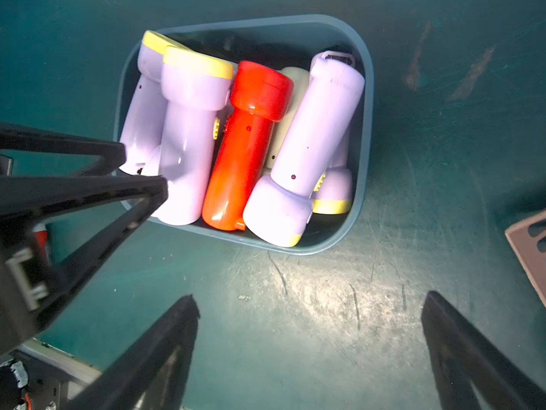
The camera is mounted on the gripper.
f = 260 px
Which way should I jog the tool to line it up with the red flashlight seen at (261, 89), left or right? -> Left
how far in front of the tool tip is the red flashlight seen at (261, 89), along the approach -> Roughly 5.2 in
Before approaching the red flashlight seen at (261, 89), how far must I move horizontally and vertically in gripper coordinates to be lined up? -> 1.3 in left; 2.0 in up
